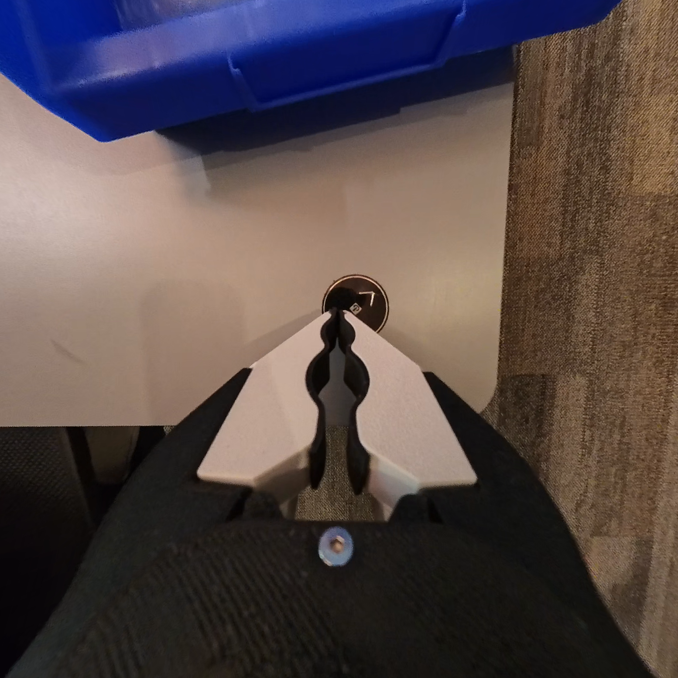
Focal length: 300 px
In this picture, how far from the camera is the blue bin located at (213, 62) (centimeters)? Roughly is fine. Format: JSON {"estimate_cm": 10}
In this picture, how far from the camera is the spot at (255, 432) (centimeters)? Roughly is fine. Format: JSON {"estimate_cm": 7}
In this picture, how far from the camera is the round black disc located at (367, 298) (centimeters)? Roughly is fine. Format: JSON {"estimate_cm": 17}
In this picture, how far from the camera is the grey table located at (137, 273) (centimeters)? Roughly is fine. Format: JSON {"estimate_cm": 17}
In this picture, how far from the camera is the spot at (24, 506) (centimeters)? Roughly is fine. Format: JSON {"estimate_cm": 21}
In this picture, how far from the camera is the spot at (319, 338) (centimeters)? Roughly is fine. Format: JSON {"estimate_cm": 11}
